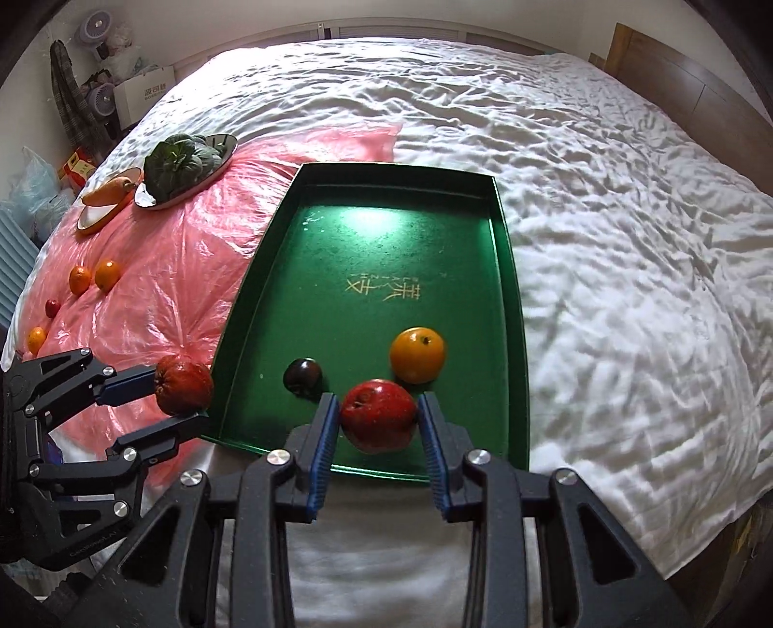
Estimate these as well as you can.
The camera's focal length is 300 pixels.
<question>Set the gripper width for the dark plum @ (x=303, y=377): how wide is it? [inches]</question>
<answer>1.0 in</answer>
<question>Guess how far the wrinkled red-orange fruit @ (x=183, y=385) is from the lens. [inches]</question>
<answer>4.7 in</answer>
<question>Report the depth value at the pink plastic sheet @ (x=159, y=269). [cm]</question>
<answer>25.6 cm</answer>
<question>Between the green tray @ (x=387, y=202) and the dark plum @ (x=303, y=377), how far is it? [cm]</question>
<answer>21.0 cm</answer>
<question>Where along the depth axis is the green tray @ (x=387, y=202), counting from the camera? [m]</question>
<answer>0.305 m</answer>
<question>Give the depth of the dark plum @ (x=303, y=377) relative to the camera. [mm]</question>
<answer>196 mm</answer>
